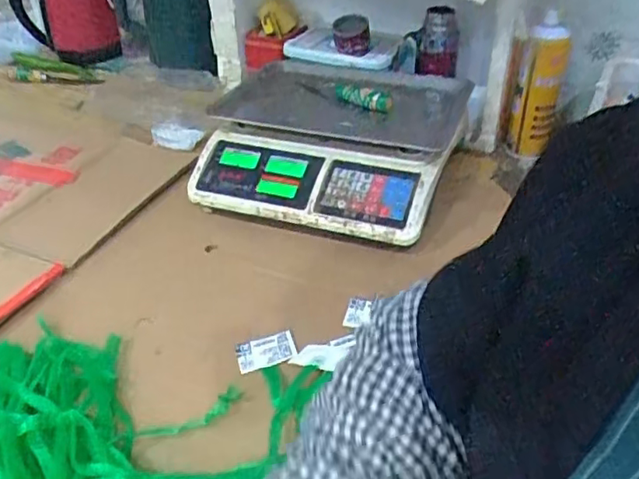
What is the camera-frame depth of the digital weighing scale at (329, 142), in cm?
88.8
